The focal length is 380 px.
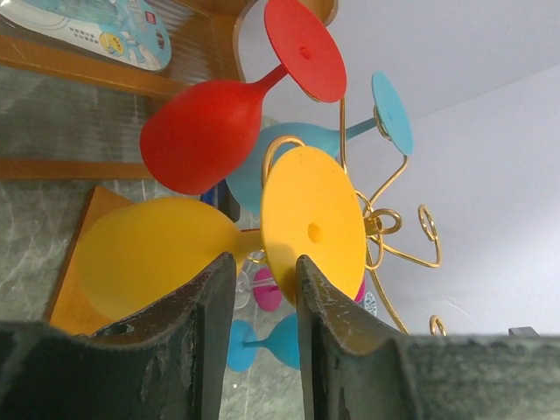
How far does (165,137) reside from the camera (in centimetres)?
30.1

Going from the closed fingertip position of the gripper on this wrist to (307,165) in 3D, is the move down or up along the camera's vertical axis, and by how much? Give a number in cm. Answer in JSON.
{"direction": "up", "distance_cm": 3.7}

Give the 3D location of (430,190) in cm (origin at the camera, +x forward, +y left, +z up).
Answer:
(91.3, -36.5, 4.7)

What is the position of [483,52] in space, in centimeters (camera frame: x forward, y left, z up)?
(69.0, -37.4, 29.0)

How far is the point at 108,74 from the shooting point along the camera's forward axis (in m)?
0.319

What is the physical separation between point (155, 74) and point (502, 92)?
2.572ft

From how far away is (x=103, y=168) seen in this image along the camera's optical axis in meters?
0.447

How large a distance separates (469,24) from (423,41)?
7.3 centimetres

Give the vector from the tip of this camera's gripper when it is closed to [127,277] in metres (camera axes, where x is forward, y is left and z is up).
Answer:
(0.044, 0.072, -0.016)

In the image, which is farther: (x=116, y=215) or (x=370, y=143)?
(x=370, y=143)

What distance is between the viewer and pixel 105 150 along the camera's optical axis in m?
0.472

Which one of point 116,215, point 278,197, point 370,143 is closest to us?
point 278,197

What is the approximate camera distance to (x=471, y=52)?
682 millimetres

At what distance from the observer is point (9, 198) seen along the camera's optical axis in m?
0.375

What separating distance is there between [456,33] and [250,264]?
0.512 m

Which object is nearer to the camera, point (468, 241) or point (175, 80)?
point (175, 80)

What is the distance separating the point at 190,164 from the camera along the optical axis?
0.301 meters

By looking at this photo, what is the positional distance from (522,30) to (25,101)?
2.487 feet

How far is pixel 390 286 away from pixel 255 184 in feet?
2.299

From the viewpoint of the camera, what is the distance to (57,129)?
0.430 m

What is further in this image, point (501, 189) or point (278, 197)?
point (501, 189)

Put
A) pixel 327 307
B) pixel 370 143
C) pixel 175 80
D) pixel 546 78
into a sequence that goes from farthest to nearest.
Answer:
1. pixel 370 143
2. pixel 546 78
3. pixel 175 80
4. pixel 327 307

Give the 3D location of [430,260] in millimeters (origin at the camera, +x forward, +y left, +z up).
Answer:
(903, -362, -121)

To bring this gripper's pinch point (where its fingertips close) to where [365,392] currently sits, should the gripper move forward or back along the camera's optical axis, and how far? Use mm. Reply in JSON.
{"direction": "back", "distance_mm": 106}

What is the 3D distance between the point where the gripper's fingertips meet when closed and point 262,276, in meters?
0.508

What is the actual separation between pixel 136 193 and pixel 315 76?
1.106 ft

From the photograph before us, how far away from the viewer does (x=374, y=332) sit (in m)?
0.072
